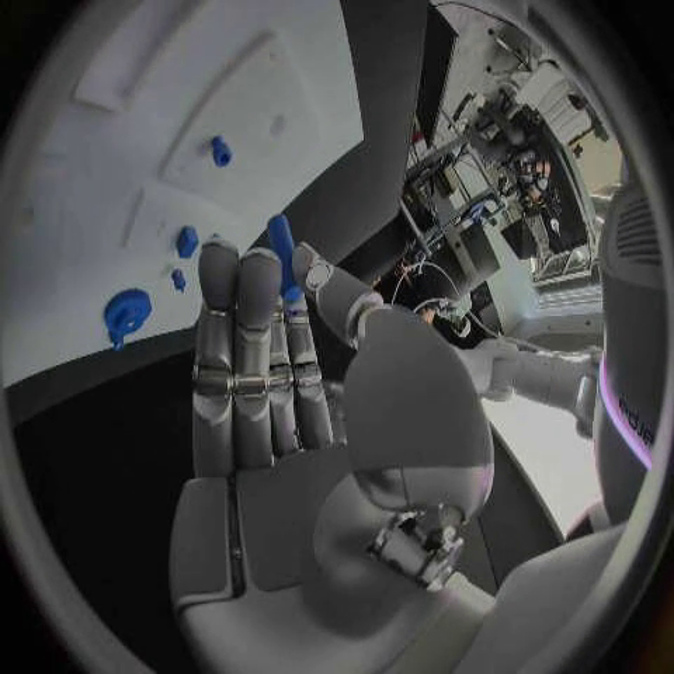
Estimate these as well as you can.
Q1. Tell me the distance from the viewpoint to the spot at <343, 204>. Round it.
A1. about 13 inches

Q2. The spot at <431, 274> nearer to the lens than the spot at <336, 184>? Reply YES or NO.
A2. NO

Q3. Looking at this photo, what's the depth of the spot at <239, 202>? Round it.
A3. about 7 inches

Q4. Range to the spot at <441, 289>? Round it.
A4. about 45 inches

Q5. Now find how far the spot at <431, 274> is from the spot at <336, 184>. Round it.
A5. about 45 inches

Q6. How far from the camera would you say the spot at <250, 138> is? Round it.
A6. about 5 inches

